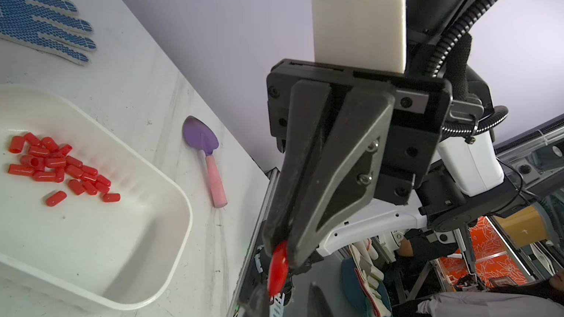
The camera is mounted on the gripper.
**How big is the sideways gap from the hand to the white tray at (92, 252), and which way?
[A] 24.1 centimeters to the left [B] 24.1 centimeters to the right**
A

**Gripper aimed at the bare screw at (363, 178), within 3 centimeters?
[A] No [B] Yes**
A

**Along the line the hand is pointing, how far ahead of the fingertips does the bare screw at (363, 178) lie?
[A] 26.5 centimeters [B] 15.9 centimeters [C] 9.5 centimeters [D] 5.7 centimeters**
D

**From where this photo was taken, how far away is the white tray at (92, 252)?
[A] 7.4 centimeters [B] 18.8 centimeters [C] 30.1 centimeters [D] 11.8 centimeters**
C

